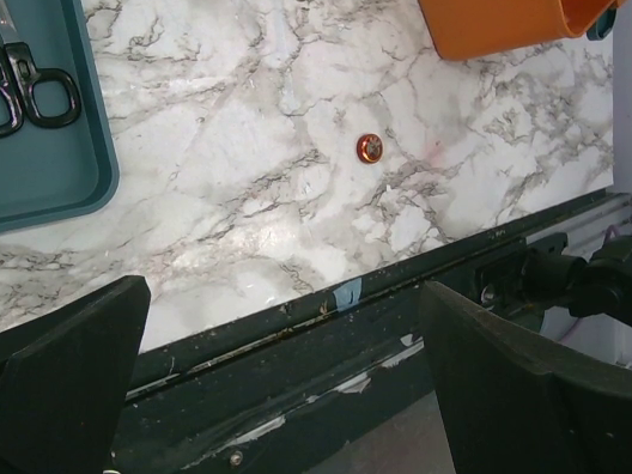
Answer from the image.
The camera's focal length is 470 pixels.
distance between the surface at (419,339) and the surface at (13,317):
36.5 cm
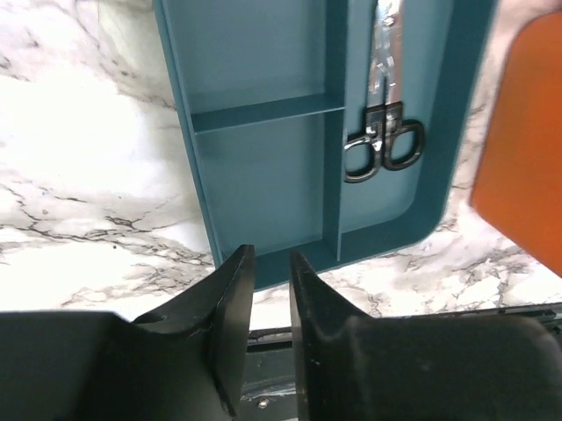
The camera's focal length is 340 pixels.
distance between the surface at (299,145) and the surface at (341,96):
3.9 cm
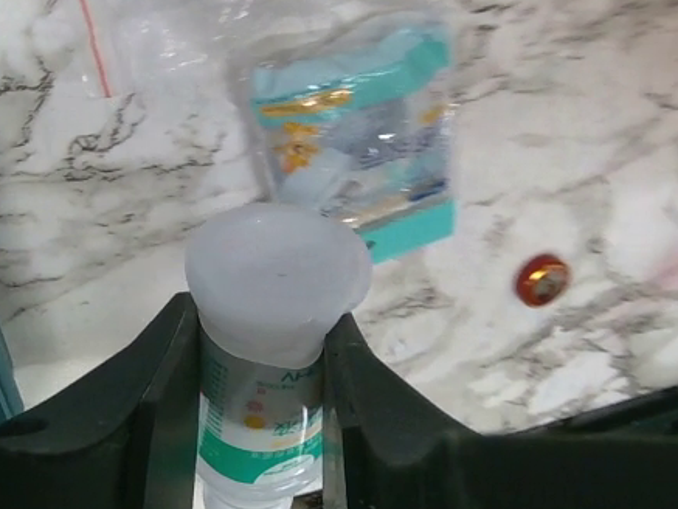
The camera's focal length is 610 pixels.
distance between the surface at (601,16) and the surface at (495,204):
7.9 cm
